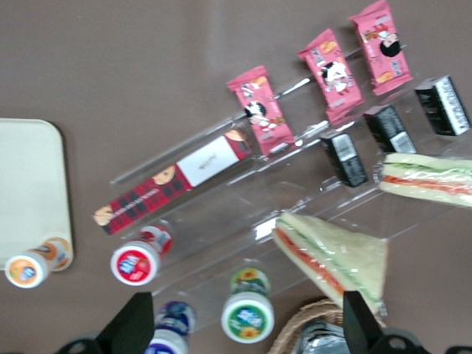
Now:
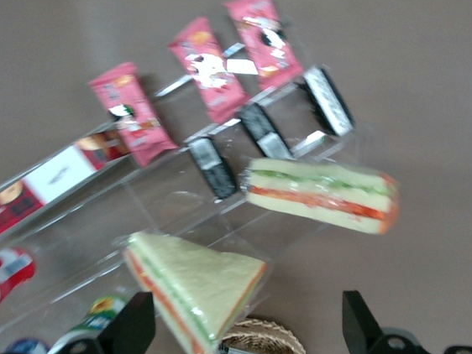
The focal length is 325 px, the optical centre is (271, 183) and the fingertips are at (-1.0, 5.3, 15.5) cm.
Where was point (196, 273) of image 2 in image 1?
[347, 247]
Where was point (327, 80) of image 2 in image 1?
[452, 87]
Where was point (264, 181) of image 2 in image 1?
[401, 172]
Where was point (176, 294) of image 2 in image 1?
[336, 261]
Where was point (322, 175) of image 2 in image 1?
[463, 168]
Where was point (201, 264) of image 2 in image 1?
[346, 240]
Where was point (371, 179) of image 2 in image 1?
out of view
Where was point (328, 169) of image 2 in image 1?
[469, 163]
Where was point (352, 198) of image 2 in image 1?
out of view
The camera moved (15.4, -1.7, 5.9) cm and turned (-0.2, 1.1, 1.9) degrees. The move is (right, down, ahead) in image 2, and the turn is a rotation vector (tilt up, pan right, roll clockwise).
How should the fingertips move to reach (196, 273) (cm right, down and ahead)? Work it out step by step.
Match in image 1: (347, 247)
Lens distortion: small
With the camera's turn undone = (347, 247) rotated by (0.2, -1.1, -1.9) degrees = (342, 243)
Shift in x = 342 − 196 = 146 px
Pixels from centre = 342 − 271 = 71 px
Depth = (focal length × move right − pixels from centre × move ahead) / shift = (325 × 15.4 − 71 × 5.9) / 146 = (5005 − 418.9) / 146 = 4586.1 / 146 = 31.4 cm
Right of the camera = (x − centre x) × depth / focal length = (196 − 271) × 31.4 / 325 = -7.2 cm
Down from the camera = (y − centre y) × depth / focal length = (273 − 183) × 31.4 / 325 = 8.7 cm
Offset = (right, down, depth) − fingertips = (-7.2, 8.7, 31.4) − (-1.0, 5.3, 15.5) = (-6.2, 3.4, 15.9) cm
If I closed now, would that point be between the fingertips? no
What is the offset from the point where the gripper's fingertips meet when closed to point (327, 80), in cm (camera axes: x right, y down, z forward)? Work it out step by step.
Match in image 1: (452, 87)
Lens distortion: small
With the camera's turn undone = (452, 87) rotated by (0.2, -1.1, -1.9) degrees = (441, 81)
Shift in x = 441 − 327 = 114 px
Pixels from centre = 441 − 271 = 170 px
Depth = (focal length × move right − pixels from centre × move ahead) / shift = (325 × 15.4 − 170 × 5.9) / 114 = (5005 − 1003) / 114 = 4002 / 114 = 35.1 cm
Right of the camera = (x − centre x) × depth / focal length = (327 − 271) × 35.1 / 325 = 6.0 cm
Down from the camera = (y − centre y) × depth / focal length = (80 − 183) × 35.1 / 325 = -11.1 cm
Offset = (right, down, depth) − fingertips = (6.0, -11.1, 35.1) − (-1.0, 5.3, 15.5) = (7.0, -16.4, 19.6) cm
If I closed now, would that point be between the fingertips? no
